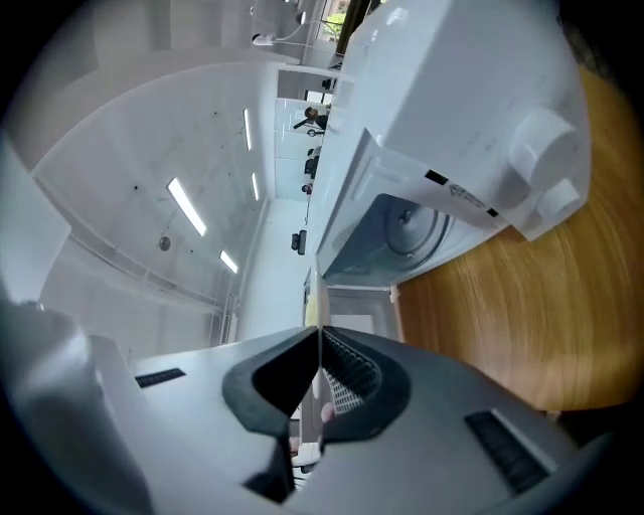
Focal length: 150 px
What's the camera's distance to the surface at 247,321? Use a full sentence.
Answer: In this image, the depth of the surface at 247,321 is roughly 460.8 centimeters.
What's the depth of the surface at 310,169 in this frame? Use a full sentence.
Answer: The distance between the lens and the surface at 310,169 is 257.6 centimeters.
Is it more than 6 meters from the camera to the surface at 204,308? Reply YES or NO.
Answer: NO
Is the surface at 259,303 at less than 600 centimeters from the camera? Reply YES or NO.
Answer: YES
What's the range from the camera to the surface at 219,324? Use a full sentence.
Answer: Along the camera's viewing axis, the surface at 219,324 is 387.6 centimeters out.
